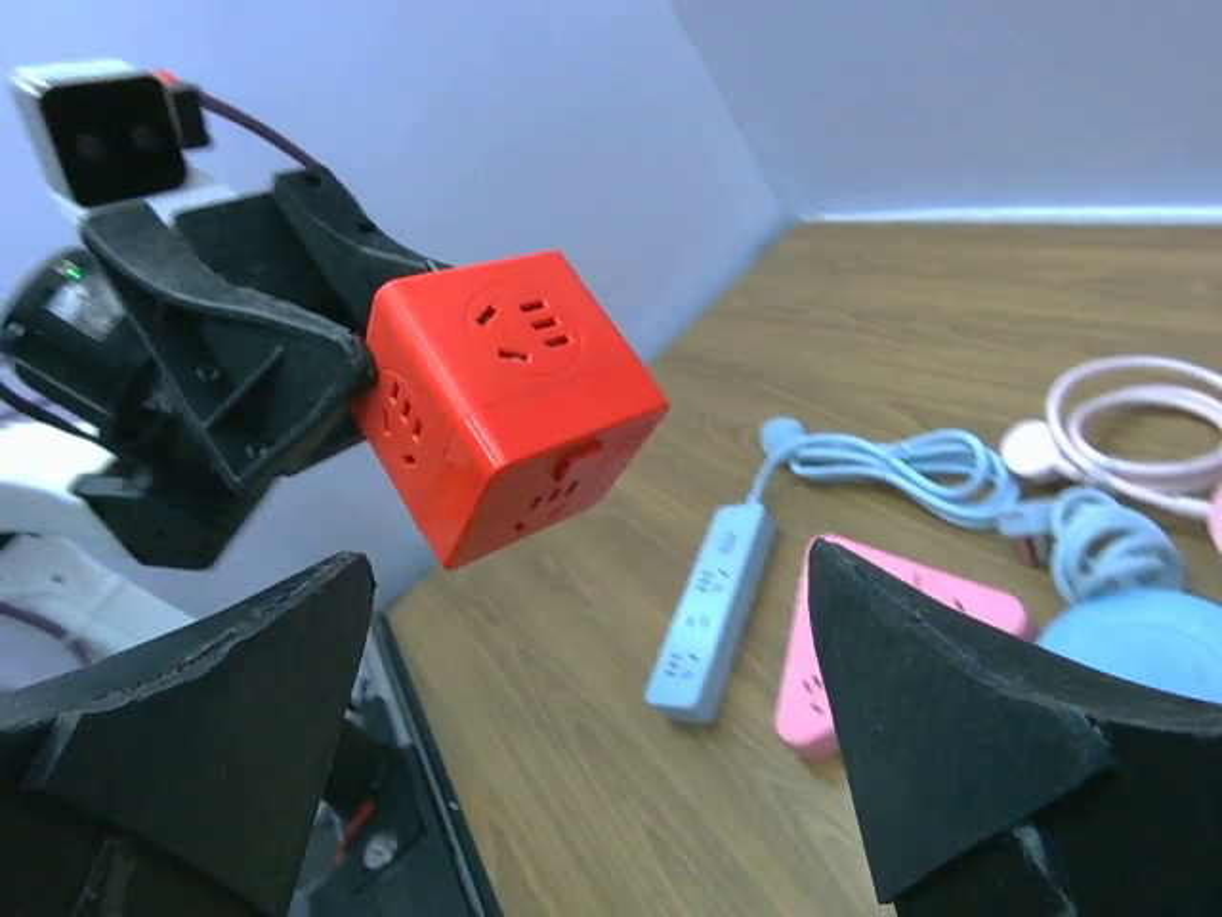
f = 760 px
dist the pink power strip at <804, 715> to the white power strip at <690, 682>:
9cm
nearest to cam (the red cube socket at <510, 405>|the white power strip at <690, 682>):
the red cube socket
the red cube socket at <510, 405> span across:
8cm
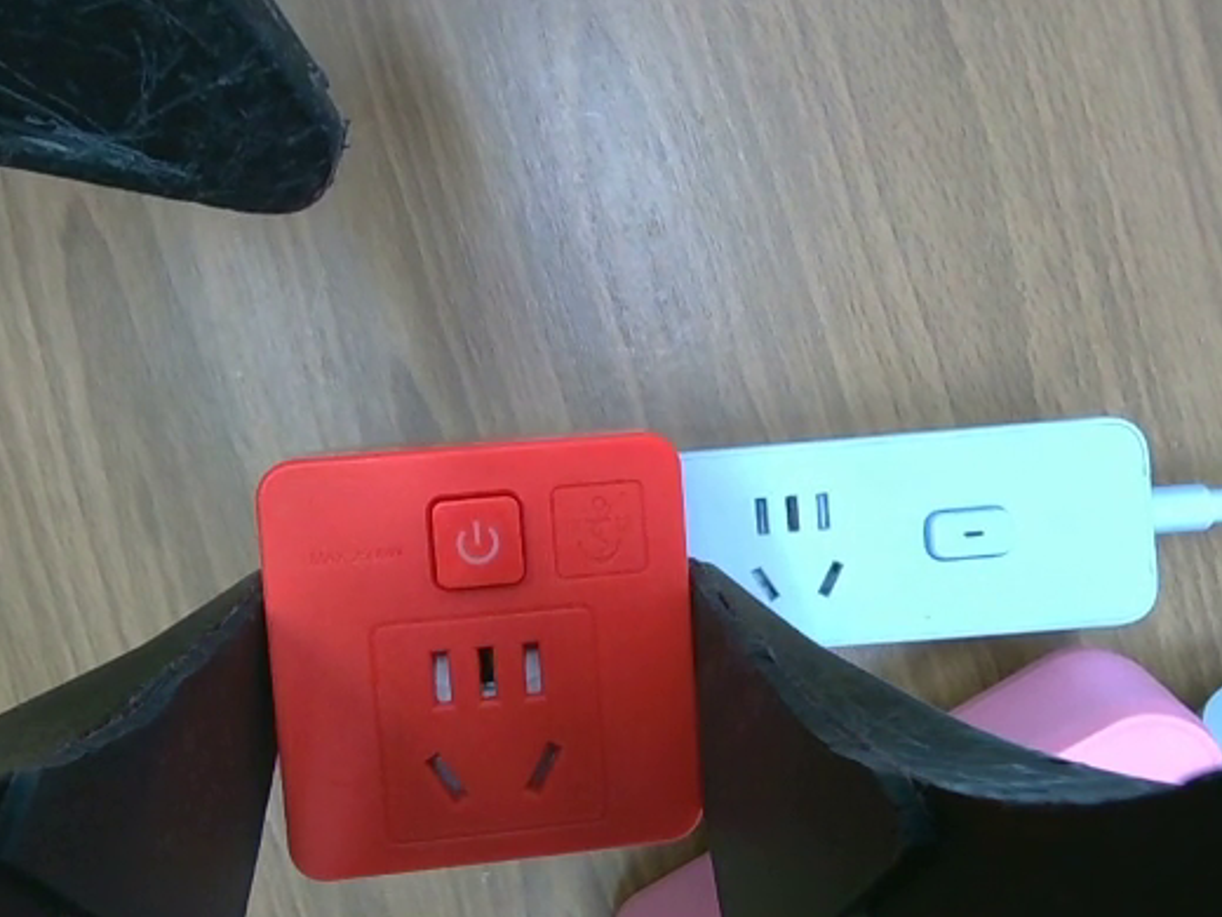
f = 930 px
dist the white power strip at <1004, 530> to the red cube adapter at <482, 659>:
12cm
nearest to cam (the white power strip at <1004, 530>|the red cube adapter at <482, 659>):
the red cube adapter
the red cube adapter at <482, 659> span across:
6cm
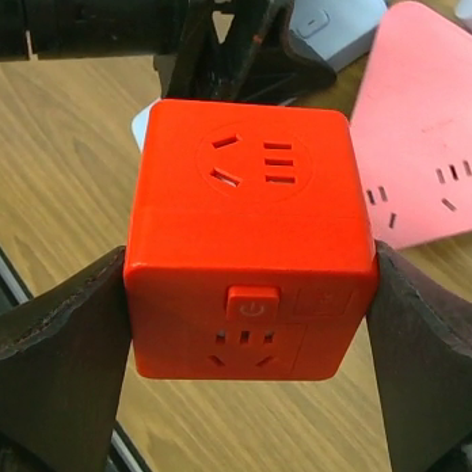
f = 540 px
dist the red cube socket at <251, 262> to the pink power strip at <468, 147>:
17cm
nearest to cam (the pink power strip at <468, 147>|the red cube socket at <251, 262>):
the red cube socket
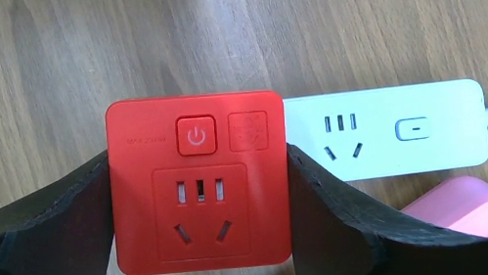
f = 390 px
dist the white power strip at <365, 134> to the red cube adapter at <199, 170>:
10cm
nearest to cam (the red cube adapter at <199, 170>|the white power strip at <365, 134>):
the red cube adapter
